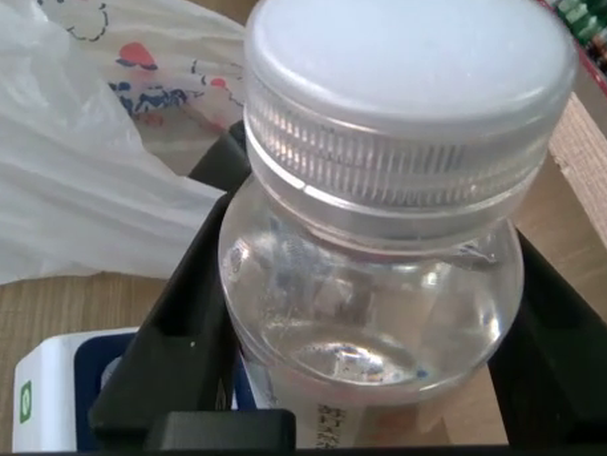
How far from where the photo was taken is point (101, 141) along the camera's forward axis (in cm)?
18.5

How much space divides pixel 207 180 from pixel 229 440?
0.884ft

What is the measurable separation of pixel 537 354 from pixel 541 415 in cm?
1.0

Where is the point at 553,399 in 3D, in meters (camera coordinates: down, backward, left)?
(0.028, -0.071, -0.041)

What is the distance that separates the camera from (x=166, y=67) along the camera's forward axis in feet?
1.17

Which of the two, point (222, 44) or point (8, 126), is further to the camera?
point (222, 44)

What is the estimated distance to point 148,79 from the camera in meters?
0.36

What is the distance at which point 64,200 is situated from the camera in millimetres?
227

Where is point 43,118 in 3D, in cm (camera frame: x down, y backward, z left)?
(-4.3, -17.2, 10.3)

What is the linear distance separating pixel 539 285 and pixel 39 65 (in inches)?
7.09

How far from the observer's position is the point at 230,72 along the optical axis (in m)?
0.38

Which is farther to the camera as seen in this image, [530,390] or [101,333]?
[101,333]

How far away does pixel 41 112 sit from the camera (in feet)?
0.56

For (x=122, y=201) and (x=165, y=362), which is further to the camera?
(x=122, y=201)

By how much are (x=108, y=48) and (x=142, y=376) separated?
329 millimetres

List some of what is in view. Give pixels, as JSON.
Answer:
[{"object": "clear bottle", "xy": [361, 317]}]

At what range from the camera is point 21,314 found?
254 millimetres

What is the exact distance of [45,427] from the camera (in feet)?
0.63
